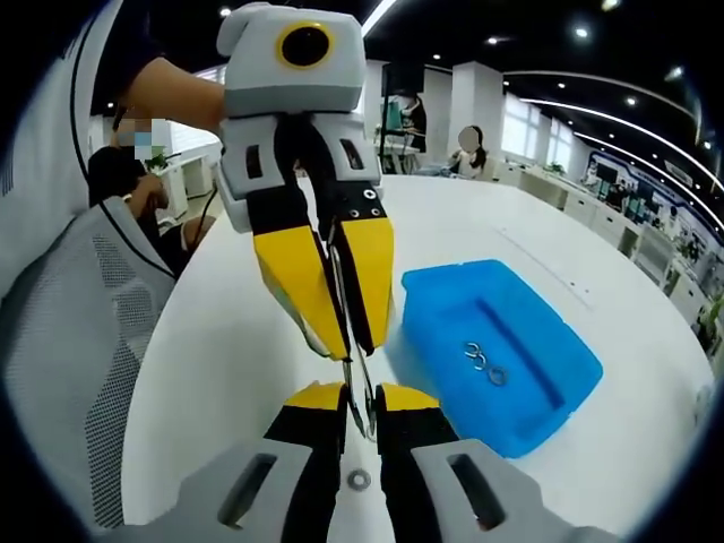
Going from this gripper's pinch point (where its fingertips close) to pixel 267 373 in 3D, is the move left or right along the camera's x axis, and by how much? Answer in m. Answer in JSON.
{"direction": "left", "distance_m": 0.082}

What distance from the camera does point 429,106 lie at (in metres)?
3.609

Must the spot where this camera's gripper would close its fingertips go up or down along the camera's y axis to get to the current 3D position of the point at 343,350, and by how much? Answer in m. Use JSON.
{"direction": "up", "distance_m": 0.039}

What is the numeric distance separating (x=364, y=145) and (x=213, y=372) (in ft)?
0.663

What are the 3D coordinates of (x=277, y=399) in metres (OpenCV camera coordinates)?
(-0.064, 0.091, 0.152)

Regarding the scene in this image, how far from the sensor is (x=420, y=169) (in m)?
2.156

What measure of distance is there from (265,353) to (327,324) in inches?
5.64

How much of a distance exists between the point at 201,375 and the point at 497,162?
369.6 centimetres

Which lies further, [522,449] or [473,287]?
[473,287]

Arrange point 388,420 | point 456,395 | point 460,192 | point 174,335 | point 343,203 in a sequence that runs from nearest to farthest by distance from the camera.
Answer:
point 388,420, point 343,203, point 456,395, point 174,335, point 460,192

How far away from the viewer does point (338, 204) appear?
91mm

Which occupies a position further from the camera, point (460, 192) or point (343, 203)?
point (460, 192)

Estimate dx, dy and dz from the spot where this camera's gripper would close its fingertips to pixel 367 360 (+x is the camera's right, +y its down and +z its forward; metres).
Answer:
(-0.002, 0.007, 0.064)

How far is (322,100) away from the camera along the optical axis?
0.105 metres

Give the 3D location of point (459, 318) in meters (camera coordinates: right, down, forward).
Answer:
(0.097, 0.042, 0.229)

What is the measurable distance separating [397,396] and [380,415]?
12mm

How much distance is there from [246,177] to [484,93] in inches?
182.76

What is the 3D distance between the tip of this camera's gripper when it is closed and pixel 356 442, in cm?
4.9

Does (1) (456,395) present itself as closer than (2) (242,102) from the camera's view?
No

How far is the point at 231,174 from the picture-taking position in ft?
0.269

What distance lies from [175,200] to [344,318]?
11.588ft

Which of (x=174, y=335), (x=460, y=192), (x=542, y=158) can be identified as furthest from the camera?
(x=542, y=158)

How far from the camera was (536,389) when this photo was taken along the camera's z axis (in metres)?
0.153

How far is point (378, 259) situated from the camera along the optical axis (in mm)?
85

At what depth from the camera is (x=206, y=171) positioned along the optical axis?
307.2cm

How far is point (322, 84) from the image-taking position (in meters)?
0.096

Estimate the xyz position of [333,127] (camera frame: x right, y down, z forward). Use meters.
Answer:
(-0.017, -0.082, 0.112)
